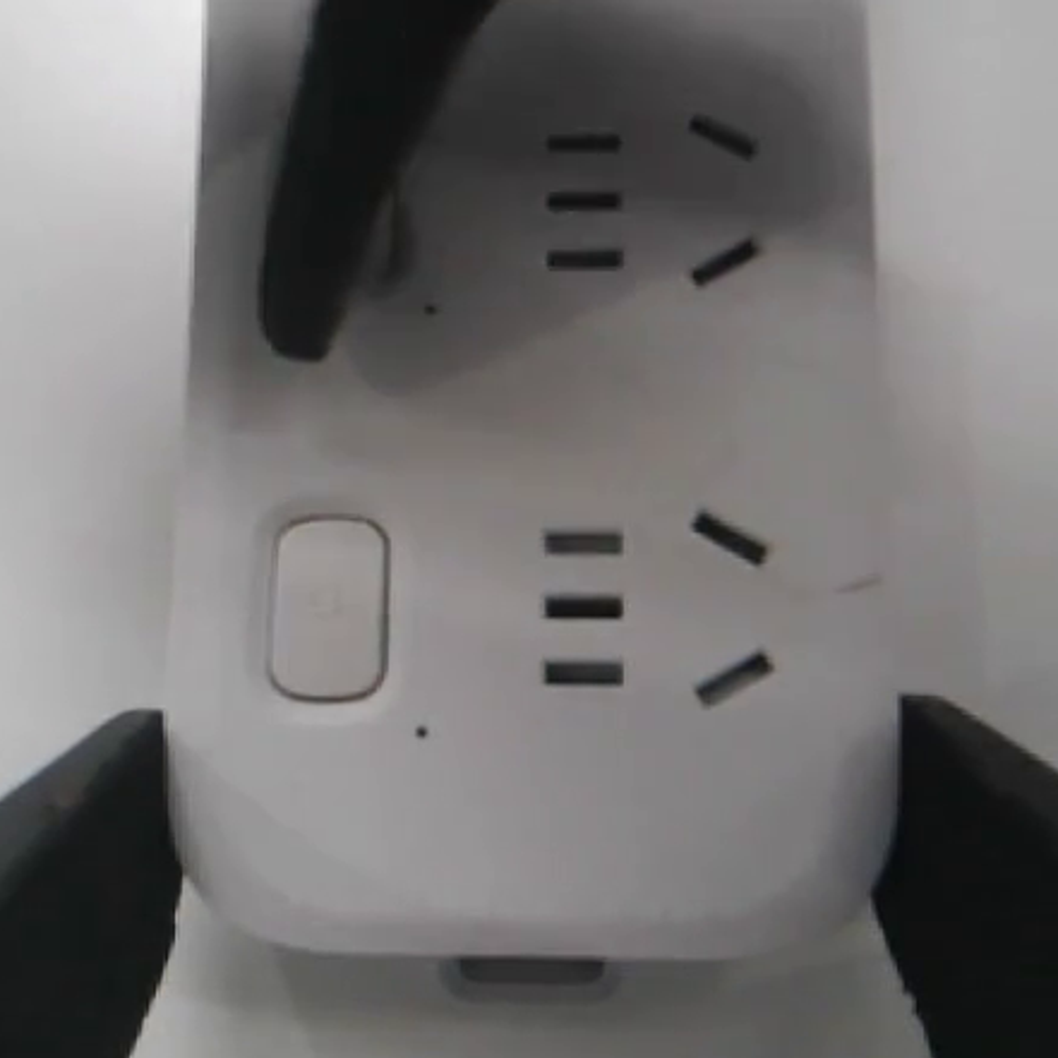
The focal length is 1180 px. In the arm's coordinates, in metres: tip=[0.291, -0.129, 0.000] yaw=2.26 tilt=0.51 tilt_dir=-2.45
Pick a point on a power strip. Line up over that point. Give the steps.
Power strip: at (521, 831)
Spot straight below the gripper: (532, 837)
Gap right in the image ≈ -0.001 m
Gap up in the image ≈ 0.002 m
Image right, in the arm's axes = (cos(yaw), sin(yaw)) = (cos(2.26), sin(2.26)) = (-0.636, 0.772)
Image up, in the arm's axes = (-sin(yaw), cos(yaw)) = (-0.772, -0.636)
Move = gap right · image right + gap up · image up = -0.001 · (-0.636, 0.772) + 0.002 · (-0.772, -0.636) = (-0.001, -0.002) m
Target = tip + move = (0.291, -0.129) + (-0.001, -0.002) = (0.290, -0.131) m
Length of the move = √((-0.001)² + (-0.002)²) = 0.002 m
Already lined up (within 0.02 m)? 0.002 < 0.02, so yes
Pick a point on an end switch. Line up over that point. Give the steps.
End switch: at (329, 608)
Spot straight below the gripper: (532, 837)
Gap right in the image ≈ -0.019 m
Gap up in the image ≈ 0.022 m
Image right, in the arm's axes = (cos(yaw), sin(yaw)) = (cos(2.26), sin(2.26)) = (-0.636, 0.772)
Image up, in the arm's axes = (-sin(yaw), cos(yaw)) = (-0.772, -0.636)
Move = gap right · image right + gap up · image up = -0.019 · (-0.636, 0.772) + 0.022 · (-0.772, -0.636) = (-0.005, -0.029) m
Target = tip + move = (0.291, -0.129) + (-0.005, -0.029) = (0.286, -0.158) m
Length of the move = √((-0.005)² + (-0.029)²) = 0.029 m
Already lined up (within 0.02 m)? 0.029 ≥ 0.02, so no
